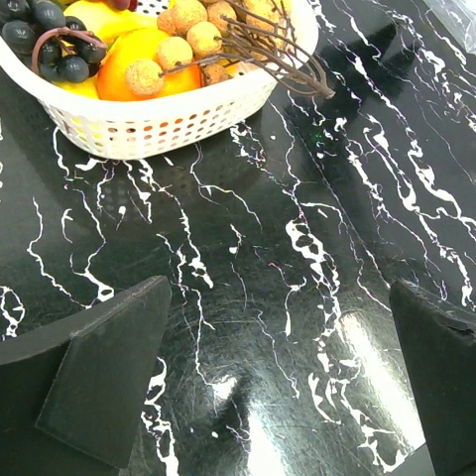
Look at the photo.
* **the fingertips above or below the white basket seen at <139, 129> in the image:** Below.
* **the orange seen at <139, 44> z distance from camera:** 10 in.
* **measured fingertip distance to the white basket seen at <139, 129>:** 7 in.
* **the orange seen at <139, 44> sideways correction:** 4 in left.
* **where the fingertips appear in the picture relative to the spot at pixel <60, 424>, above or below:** Above.
